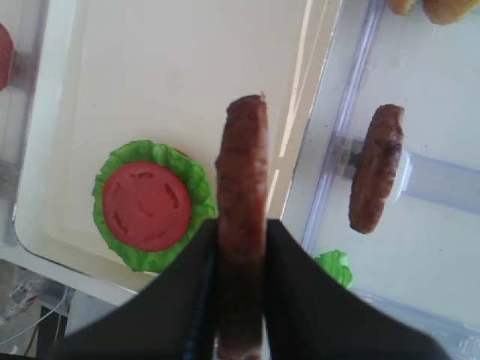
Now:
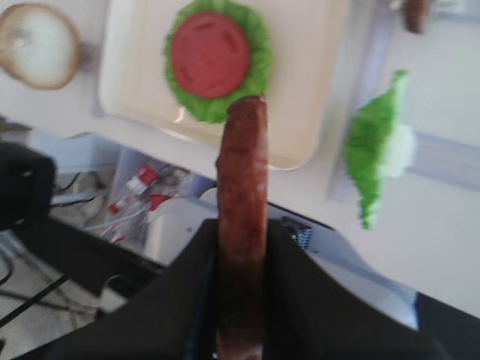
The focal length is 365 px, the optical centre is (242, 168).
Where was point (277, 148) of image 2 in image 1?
hidden
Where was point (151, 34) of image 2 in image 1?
[77, 161]
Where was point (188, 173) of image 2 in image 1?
hidden
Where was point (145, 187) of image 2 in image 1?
hidden
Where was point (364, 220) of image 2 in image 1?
out of view
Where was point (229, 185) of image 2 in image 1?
moved
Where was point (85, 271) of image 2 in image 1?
out of view
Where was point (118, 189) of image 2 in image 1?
hidden
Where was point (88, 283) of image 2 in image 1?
out of view
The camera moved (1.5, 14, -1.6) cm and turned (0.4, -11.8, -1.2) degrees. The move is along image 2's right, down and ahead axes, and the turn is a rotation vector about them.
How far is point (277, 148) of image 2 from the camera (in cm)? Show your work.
Match in image 1: hidden, so can't triangulate
Depth by eye ≈ 35.5 cm
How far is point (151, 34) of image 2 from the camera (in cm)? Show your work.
Match in image 1: (77, 161)
Lens distortion: small
Corrected for the turn = (77, 161) rotated by (-0.4, 11.8, 1.2) degrees = (161, 161)
Parallax in y = 161 - 34 = 127 px
Pixels from centre = 161 - 168 = -7 px
Depth = (focal length * move down - pixels from centre * move ahead) / parallax = (365 * 14 - (-7) * (-1.6)) / 127 = (5110 - 11.2) / 127 = 5098.8 / 127 = 40.1 cm
